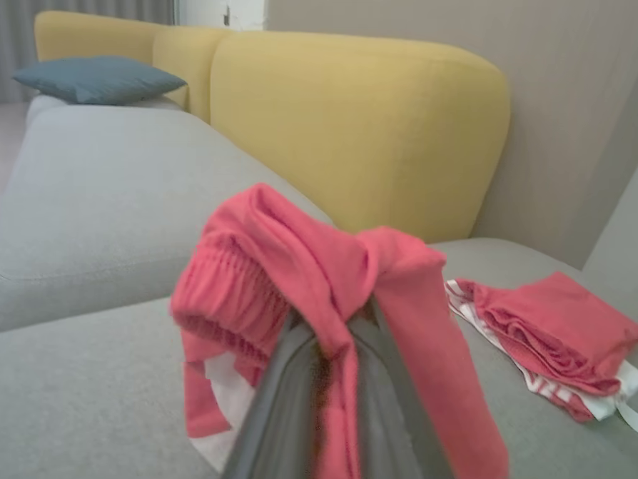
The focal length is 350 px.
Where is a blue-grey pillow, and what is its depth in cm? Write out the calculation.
Position in the image: (105, 79)
Opposite edges: (16, 80), (183, 80)
Span in pixels = 183 - 16 = 167 px
Real span ≈ 63.7 cm
Distance from the camera = focal length × real span / span in pixels = 350 × 63.7 / 167 = 133.5 cm
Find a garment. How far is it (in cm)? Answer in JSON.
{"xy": [565, 336], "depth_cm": 33.4}
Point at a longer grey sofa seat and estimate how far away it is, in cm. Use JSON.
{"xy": [38, 406], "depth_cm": 23.6}
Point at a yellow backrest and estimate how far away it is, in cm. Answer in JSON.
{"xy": [369, 115], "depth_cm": 64.4}
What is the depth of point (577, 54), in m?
0.626
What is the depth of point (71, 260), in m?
0.449
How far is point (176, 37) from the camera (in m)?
1.706
